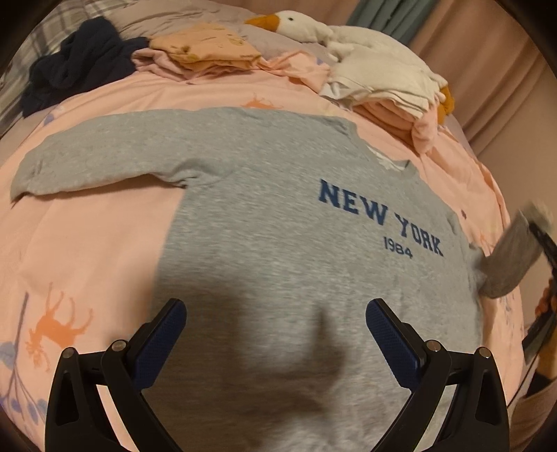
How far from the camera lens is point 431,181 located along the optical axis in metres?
0.357

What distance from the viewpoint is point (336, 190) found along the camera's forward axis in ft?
0.756

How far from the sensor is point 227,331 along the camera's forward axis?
126mm

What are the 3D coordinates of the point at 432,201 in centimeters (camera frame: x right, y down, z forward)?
(28.5, -6.9, 31.5)

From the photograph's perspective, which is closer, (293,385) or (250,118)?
(293,385)

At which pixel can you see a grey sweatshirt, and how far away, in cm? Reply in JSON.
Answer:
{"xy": [264, 216], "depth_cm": 17.9}

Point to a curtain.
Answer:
(487, 87)

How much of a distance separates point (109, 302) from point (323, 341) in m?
0.157

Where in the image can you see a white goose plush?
(313,27)

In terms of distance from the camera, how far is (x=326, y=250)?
0.594 feet

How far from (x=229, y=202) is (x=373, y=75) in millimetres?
424

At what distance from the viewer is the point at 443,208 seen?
323 mm

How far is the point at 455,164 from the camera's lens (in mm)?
426

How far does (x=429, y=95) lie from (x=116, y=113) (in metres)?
0.587

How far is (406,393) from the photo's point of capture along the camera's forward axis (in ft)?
0.417

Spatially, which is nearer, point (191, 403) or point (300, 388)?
point (191, 403)

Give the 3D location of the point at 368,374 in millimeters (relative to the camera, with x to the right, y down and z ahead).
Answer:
(71, 106, 131)

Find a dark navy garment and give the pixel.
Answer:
(76, 66)

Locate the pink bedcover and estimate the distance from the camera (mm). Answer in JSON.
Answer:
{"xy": [104, 243], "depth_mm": 128}

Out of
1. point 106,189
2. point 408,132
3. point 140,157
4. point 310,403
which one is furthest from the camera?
point 408,132

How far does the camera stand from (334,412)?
0.356ft

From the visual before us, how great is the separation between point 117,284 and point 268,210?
137 mm
